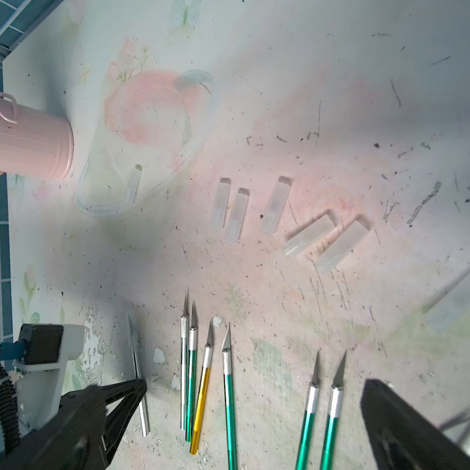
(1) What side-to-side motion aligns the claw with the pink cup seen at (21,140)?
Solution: That's 27.2 centimeters to the left.
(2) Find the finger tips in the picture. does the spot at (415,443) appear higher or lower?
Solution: The spot at (415,443) is lower in the picture.
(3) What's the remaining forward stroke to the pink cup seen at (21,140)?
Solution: The pink cup seen at (21,140): 30.4 centimeters.
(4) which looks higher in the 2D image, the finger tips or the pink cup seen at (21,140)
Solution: In the 2D image, the pink cup seen at (21,140) appears higher than the finger tips.
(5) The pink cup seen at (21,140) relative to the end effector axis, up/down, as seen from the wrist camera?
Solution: Looks like 4.1 centimeters up.
